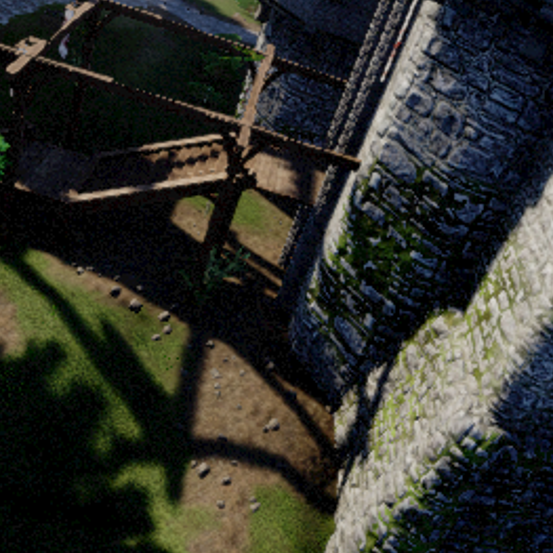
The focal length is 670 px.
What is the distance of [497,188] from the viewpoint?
16.4 metres

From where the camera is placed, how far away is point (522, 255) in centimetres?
1518

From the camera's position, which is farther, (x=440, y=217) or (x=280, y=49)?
(x=280, y=49)

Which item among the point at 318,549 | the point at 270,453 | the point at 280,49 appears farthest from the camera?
the point at 280,49

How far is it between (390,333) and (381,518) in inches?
203

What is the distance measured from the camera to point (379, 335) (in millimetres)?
19980

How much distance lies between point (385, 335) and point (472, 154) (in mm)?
6253

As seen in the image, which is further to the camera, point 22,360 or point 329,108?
point 329,108

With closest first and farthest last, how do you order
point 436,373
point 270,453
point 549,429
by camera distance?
point 549,429 < point 436,373 < point 270,453

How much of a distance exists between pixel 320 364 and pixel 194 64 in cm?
2388

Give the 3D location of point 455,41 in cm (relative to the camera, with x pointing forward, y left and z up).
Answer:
(1538, -439, 577)

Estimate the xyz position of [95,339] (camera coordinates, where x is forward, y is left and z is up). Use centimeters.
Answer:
(2063, 504, -160)

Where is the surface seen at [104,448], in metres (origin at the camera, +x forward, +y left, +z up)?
(19.08, 4.30, -4.23)

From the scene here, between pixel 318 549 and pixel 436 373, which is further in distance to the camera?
pixel 318 549

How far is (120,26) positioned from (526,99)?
29.9 meters

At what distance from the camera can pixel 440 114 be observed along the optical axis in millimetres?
16280

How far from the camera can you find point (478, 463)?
15.2 metres

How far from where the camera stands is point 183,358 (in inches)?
838

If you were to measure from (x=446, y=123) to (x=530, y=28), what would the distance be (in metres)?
3.18

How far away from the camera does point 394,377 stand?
19.4 m

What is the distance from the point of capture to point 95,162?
80.6 ft

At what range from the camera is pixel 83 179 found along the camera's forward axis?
77.6 ft

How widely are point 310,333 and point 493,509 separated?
7.94m
